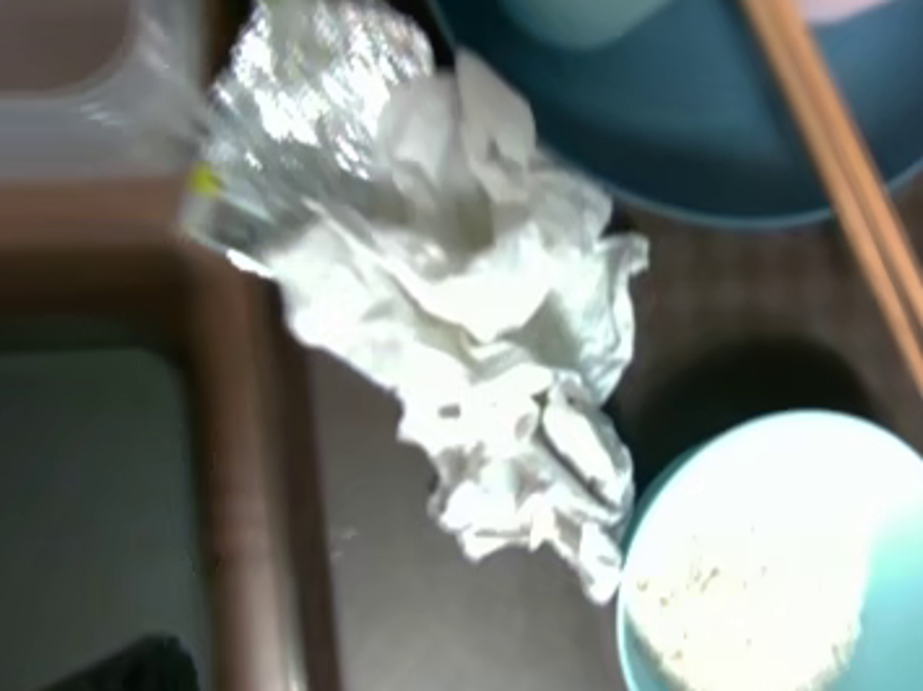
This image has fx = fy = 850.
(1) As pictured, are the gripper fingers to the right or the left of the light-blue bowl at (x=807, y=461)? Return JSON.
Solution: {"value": "left"}
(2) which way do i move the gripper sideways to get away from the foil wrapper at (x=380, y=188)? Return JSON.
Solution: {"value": "right"}
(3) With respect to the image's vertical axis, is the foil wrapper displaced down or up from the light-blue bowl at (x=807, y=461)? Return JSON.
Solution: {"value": "up"}
